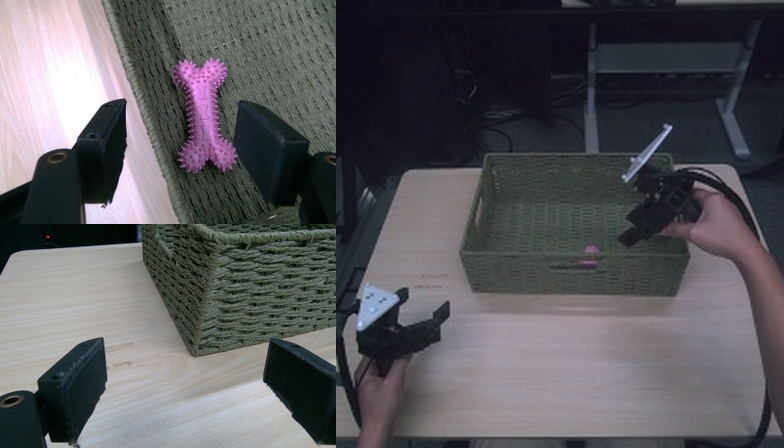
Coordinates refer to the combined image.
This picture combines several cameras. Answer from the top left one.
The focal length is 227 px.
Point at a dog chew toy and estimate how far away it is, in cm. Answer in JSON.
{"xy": [204, 117], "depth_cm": 22.6}
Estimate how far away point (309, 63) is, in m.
0.256
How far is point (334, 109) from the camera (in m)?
0.244
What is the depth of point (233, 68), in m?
0.262
